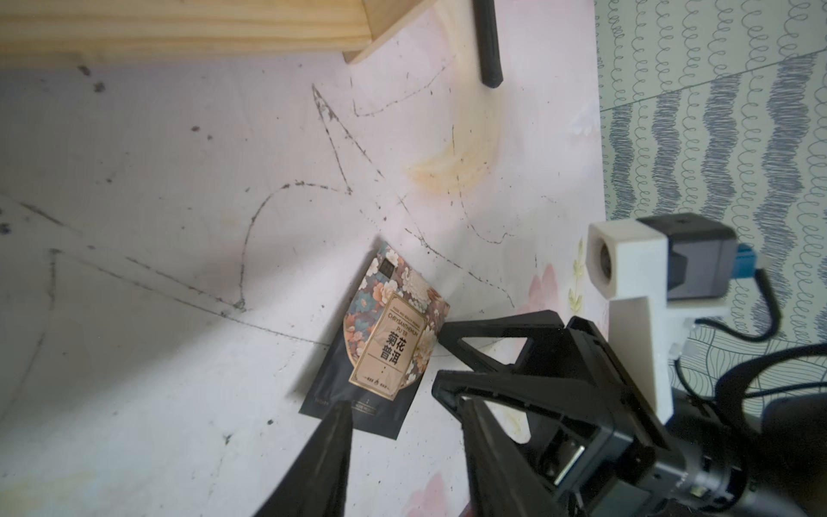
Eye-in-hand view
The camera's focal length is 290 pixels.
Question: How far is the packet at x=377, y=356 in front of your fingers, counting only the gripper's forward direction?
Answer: 0.059m

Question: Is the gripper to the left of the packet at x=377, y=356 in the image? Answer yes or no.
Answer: No

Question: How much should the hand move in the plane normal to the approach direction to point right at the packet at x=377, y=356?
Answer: Left by 0.017m, down by 0.035m

